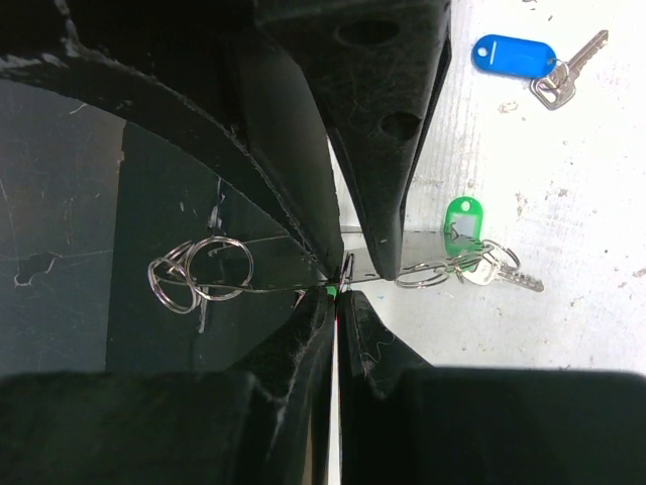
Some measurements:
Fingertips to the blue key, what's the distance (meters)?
~0.201 m.
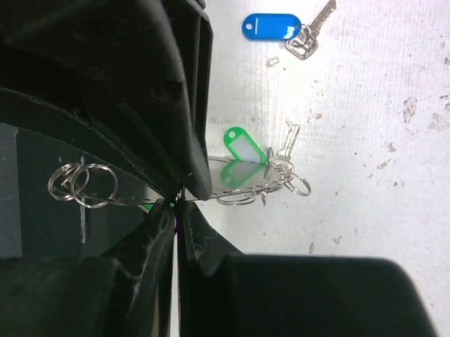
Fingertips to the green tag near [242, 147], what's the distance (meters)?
~0.149 m.
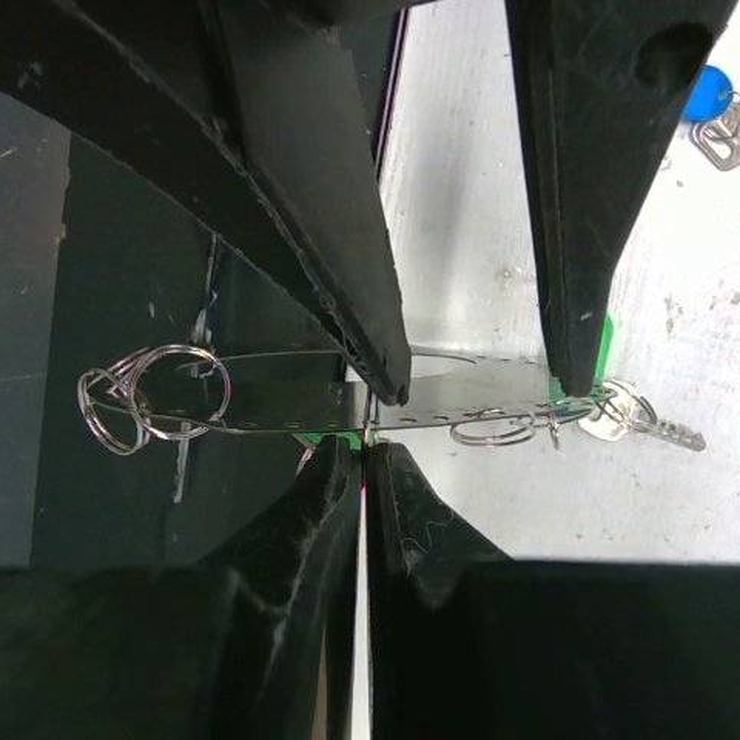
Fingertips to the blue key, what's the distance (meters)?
~0.209 m.
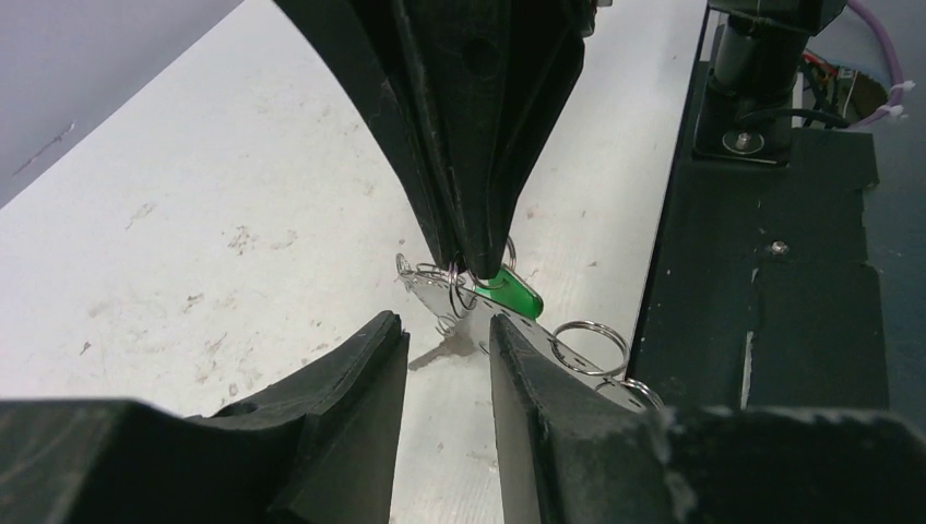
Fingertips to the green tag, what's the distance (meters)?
~0.027 m.
